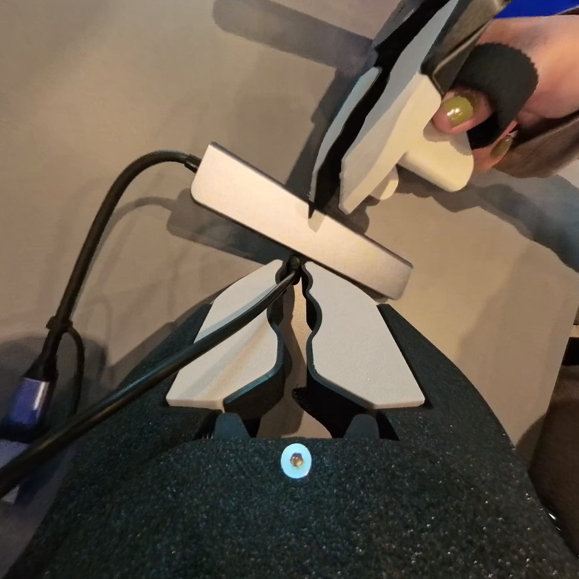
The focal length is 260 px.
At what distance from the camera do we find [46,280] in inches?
4.99

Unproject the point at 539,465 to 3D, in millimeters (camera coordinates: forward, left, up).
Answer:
(189, -186, -130)

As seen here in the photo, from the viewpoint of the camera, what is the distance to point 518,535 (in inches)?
1.58

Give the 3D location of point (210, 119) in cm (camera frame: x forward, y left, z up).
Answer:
(15.6, 4.8, 10.4)

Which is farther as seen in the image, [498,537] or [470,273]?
[470,273]

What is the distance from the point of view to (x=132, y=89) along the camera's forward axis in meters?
0.14

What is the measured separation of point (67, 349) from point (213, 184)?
104mm

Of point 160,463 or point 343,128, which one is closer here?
point 160,463

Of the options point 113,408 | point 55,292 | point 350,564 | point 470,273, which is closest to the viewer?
point 350,564

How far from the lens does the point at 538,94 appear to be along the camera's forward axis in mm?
124

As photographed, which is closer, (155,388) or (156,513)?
(156,513)

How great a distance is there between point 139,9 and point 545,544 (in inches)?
10.54

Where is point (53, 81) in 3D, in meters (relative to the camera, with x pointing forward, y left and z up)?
(0.135, 0.122, 0.109)

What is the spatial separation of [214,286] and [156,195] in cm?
6.0

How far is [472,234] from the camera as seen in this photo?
20.4 centimetres

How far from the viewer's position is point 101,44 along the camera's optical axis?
143 mm

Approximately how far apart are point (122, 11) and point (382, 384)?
0.775 feet

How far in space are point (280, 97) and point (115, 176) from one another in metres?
0.12

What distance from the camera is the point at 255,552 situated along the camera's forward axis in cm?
4.0

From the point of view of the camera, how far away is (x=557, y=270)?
22.7 centimetres

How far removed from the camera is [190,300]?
0.470 feet

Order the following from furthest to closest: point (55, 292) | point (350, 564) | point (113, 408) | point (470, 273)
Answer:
point (470, 273) → point (55, 292) → point (113, 408) → point (350, 564)

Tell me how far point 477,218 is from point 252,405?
234 mm
